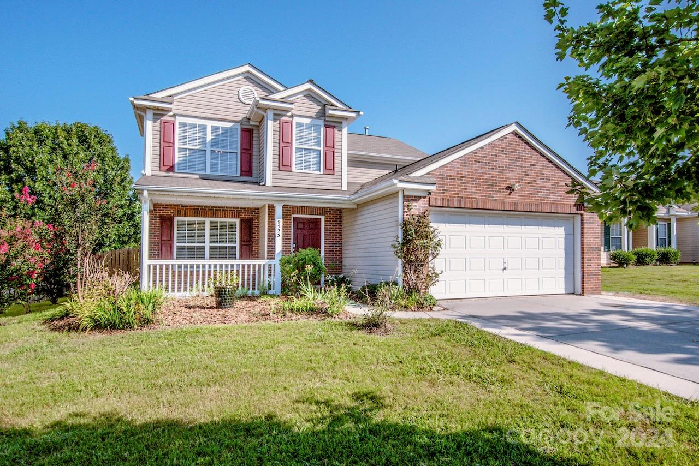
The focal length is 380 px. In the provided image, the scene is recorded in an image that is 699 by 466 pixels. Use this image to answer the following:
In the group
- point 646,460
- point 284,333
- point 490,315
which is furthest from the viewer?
point 490,315

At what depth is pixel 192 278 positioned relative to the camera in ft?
40.1

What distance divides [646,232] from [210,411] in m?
27.1

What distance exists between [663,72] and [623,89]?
0.24 meters

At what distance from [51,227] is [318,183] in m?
7.76

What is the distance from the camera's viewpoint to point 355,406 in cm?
389

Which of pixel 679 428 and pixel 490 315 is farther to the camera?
pixel 490 315

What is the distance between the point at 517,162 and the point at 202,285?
10190 mm

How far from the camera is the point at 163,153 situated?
12.5 meters

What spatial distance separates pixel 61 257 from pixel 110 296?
184 inches

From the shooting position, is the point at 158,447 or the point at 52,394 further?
the point at 52,394

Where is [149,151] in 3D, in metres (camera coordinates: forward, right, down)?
(12.43, -6.52, -2.64)

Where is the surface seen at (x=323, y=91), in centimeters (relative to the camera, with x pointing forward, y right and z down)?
(1356, -94, -504)

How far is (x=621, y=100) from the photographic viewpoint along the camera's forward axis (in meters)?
2.44

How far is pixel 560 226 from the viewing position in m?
11.9

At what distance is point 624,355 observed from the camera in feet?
17.9

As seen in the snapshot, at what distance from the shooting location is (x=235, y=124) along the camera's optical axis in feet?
44.9

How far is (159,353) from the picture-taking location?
5.74 meters

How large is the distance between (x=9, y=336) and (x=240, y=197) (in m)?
6.04

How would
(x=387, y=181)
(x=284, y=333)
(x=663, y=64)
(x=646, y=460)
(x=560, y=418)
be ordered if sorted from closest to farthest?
1. (x=663, y=64)
2. (x=646, y=460)
3. (x=560, y=418)
4. (x=284, y=333)
5. (x=387, y=181)

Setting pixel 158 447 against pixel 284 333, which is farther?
pixel 284 333

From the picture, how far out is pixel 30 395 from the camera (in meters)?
4.23

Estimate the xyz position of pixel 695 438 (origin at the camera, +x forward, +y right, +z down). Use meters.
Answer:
(3.21, 2.92, 1.74)
